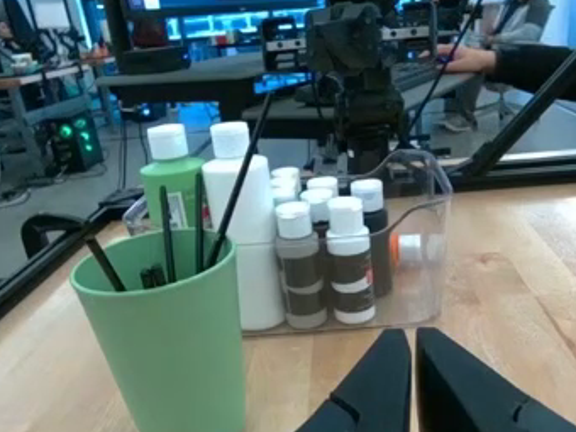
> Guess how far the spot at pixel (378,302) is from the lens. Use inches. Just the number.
17.9
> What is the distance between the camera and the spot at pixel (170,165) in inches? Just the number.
16.9
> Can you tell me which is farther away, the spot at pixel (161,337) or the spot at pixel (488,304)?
spot at pixel (488,304)
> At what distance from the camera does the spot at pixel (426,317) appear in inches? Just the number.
17.5
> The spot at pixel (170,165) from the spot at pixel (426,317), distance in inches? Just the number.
9.3
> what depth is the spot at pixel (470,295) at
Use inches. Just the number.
18.3
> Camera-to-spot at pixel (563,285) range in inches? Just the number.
18.0
